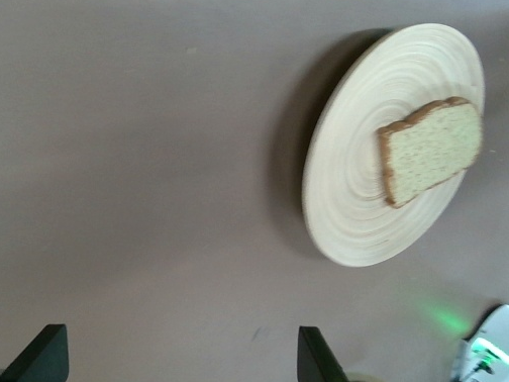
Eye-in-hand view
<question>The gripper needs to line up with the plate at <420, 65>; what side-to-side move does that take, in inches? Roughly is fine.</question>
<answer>10 in right</answer>
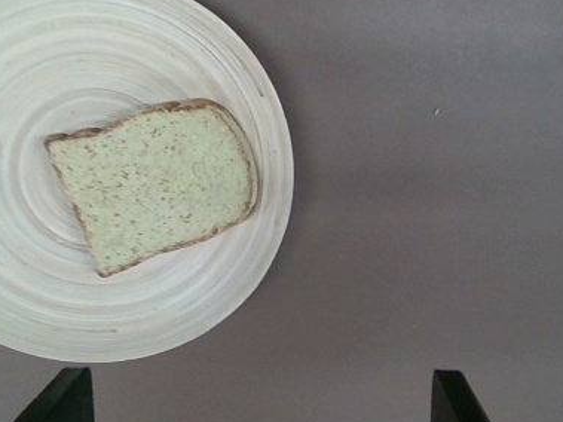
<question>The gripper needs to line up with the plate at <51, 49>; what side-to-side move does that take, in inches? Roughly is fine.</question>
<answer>7 in left</answer>
